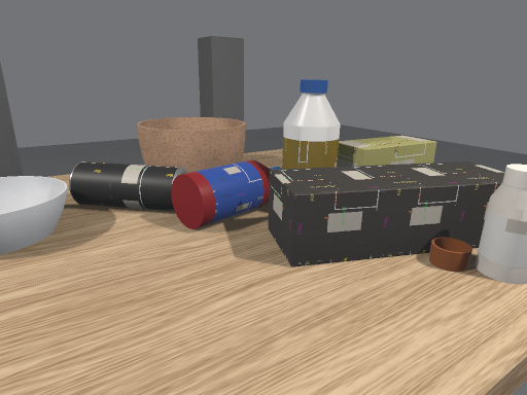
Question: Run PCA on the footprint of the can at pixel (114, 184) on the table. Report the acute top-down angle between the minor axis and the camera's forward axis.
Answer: 9 degrees

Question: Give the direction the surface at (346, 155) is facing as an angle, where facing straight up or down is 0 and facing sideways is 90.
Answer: 90 degrees

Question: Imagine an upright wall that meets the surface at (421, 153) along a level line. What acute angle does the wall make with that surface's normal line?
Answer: 90 degrees

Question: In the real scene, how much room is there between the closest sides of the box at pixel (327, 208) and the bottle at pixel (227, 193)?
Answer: 3.2 cm

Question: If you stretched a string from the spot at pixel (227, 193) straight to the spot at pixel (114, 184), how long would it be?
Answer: 13.8 cm

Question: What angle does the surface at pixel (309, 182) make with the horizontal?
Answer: 0 degrees

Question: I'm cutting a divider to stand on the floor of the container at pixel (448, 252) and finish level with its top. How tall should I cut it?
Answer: 1.5 cm

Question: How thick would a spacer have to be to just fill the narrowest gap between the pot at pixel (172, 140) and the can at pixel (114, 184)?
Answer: 6.0 cm

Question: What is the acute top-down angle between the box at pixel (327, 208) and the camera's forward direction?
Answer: 76 degrees

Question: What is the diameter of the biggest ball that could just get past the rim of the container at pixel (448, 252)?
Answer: 2.8 cm

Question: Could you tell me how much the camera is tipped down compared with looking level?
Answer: 19 degrees

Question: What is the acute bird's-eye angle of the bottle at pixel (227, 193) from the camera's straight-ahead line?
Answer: 44 degrees

